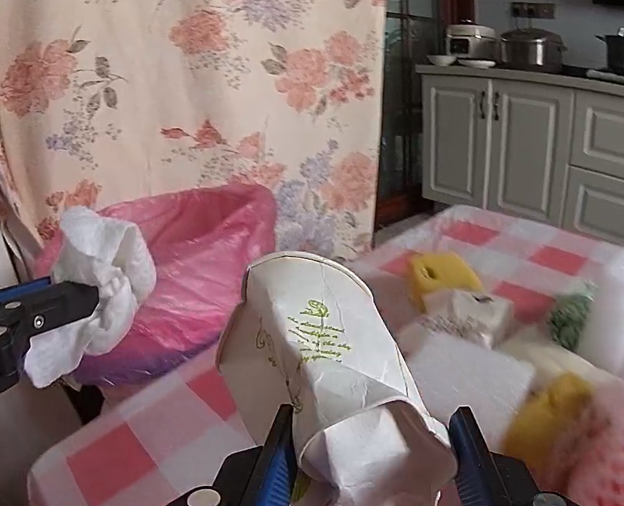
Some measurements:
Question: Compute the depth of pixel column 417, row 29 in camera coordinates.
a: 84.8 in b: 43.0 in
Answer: a

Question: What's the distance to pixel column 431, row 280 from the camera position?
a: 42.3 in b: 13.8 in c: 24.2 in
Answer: b

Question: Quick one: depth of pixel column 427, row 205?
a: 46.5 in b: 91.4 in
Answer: b

